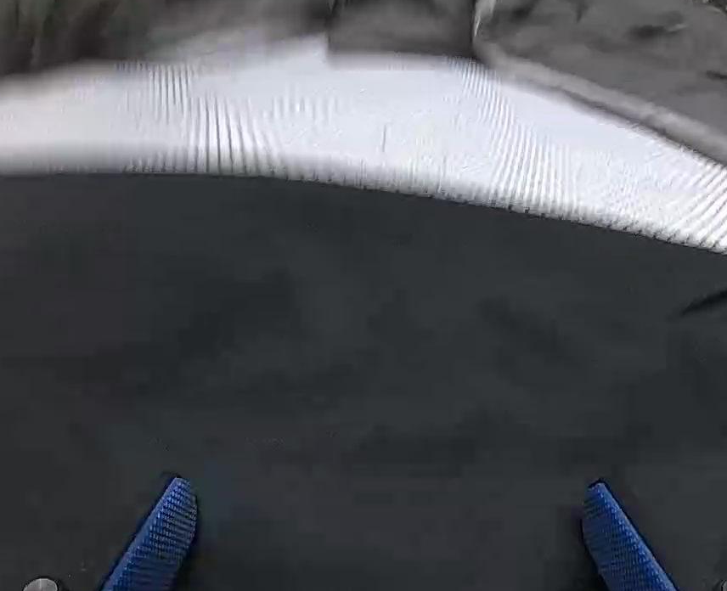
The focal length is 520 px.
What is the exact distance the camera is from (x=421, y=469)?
0.467 feet

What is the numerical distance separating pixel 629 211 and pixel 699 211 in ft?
0.232

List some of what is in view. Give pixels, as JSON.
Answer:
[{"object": "pants", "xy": [367, 368]}]

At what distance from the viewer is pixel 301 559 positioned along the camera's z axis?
120 millimetres

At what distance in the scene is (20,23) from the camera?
0.511m

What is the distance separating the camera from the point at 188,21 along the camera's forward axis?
1.965 feet

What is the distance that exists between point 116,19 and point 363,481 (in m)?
0.694

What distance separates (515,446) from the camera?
147 millimetres

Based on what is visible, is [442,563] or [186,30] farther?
[186,30]

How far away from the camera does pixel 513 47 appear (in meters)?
0.591

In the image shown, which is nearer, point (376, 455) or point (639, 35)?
point (376, 455)

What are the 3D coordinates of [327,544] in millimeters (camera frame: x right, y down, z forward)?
(-10, 63, 124)

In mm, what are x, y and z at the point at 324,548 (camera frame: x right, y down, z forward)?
(-11, 64, 123)

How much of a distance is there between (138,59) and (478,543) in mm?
695

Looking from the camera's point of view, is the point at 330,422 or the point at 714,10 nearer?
the point at 330,422

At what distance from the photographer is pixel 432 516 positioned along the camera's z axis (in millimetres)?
131

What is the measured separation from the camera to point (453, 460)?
5.68 inches

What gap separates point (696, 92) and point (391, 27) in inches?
14.96
